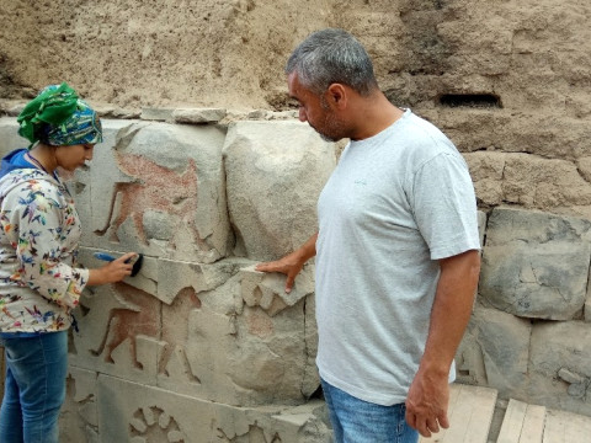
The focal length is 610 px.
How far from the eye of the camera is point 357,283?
1661 mm

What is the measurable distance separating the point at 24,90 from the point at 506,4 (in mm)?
2551

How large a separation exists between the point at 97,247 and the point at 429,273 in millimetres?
1731

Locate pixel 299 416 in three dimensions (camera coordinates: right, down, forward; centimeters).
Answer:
(2, 80, 253)

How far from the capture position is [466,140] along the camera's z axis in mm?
3377

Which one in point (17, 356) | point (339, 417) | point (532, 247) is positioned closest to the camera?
point (339, 417)

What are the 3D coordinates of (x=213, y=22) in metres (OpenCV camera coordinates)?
(-0.36, -0.88, 2.69)

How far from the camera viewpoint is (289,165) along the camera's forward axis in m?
2.42

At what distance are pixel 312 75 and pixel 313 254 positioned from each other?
821 mm

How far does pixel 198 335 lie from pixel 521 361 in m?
1.66

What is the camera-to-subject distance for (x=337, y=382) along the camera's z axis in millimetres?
1743

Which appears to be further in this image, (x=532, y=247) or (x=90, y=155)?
(x=532, y=247)

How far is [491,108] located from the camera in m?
3.34

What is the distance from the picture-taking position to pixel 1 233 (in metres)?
2.24

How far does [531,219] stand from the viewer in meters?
3.12

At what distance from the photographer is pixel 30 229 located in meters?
2.17

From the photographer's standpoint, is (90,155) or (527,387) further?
(527,387)

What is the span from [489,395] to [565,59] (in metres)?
1.72

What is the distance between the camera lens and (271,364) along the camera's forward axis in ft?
8.33

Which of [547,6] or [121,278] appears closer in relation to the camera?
[121,278]

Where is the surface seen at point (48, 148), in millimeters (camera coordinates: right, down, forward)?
(-951, -282, 2316)

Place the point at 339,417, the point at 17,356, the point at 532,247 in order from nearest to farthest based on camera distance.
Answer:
the point at 339,417 < the point at 17,356 < the point at 532,247

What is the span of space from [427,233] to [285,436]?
1.33 metres
